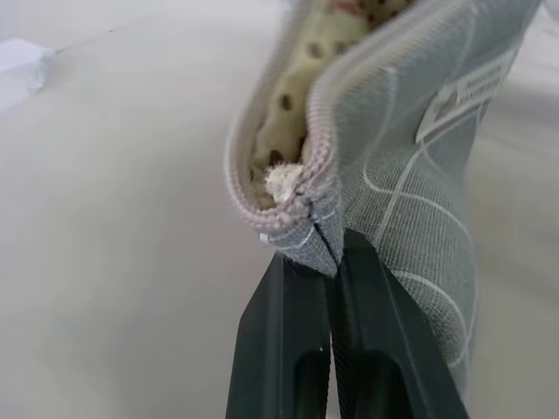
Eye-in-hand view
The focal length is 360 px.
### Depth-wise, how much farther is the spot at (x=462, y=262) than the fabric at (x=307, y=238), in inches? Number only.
1

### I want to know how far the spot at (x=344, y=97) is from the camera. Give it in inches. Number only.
3

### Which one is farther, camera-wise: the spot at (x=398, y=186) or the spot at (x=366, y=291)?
spot at (x=398, y=186)

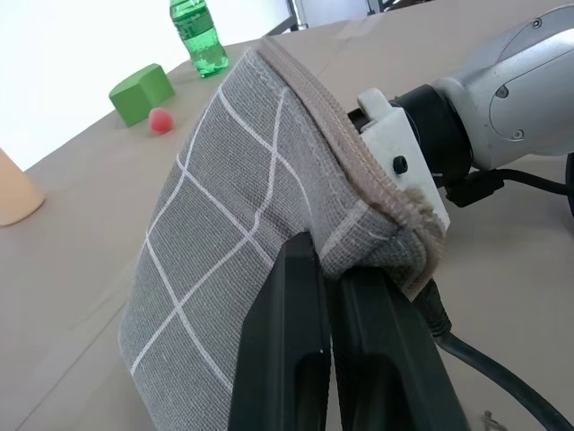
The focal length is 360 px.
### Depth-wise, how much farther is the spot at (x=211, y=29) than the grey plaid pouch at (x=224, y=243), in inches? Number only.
18

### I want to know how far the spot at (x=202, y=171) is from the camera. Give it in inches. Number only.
5

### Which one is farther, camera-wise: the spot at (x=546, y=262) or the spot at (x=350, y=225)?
spot at (x=546, y=262)

